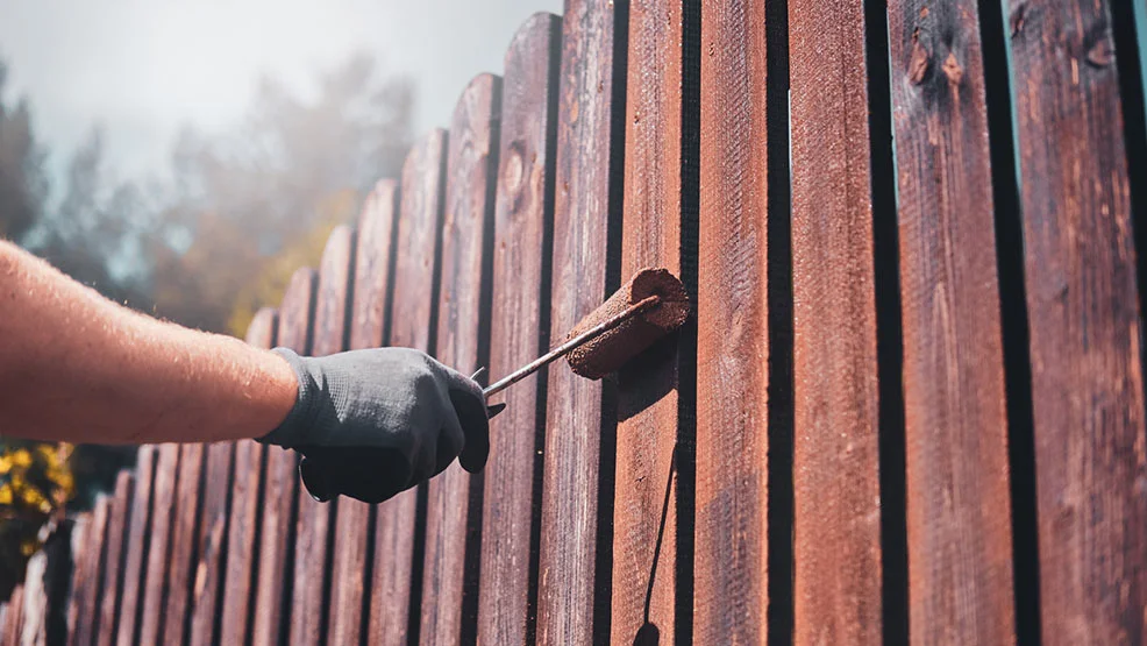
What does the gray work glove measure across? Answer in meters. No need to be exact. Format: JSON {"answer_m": 0.1}
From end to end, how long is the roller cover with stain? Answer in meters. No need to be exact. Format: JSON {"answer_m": 0.1}
